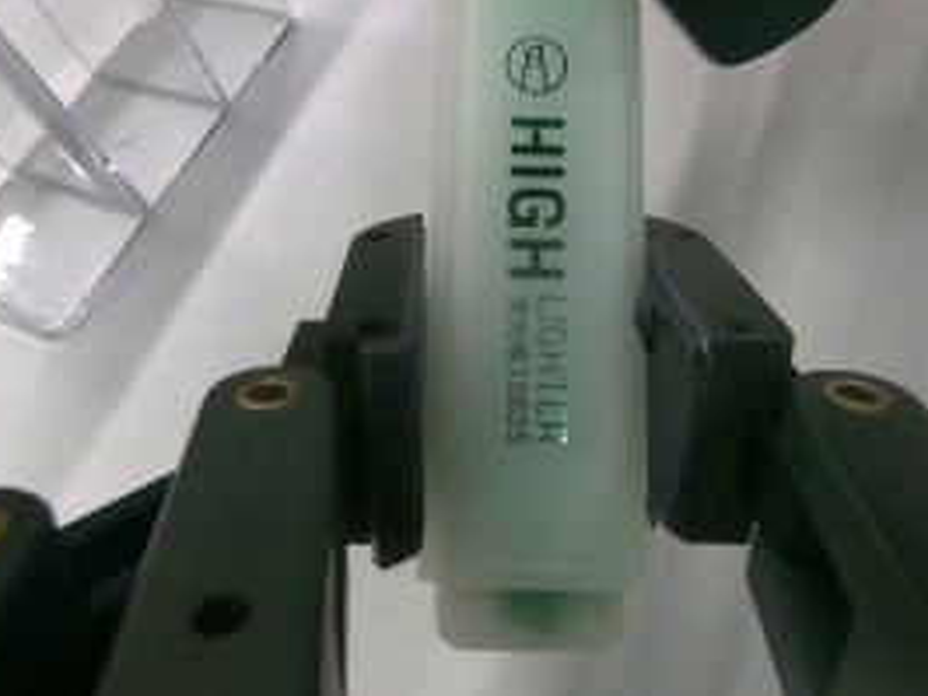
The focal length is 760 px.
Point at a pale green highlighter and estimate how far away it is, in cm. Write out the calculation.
Position in the image: (534, 550)
Opposite edges: (432, 292), (635, 292)
Span in pixels = 635 - 432 = 203 px
Physical span ≈ 2.5 cm
Depth = focal length * physical span / span in pixels = 760 * 2.5 / 203 = 9.4 cm
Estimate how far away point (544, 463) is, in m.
0.089
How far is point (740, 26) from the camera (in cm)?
8.2
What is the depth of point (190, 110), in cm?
22.9
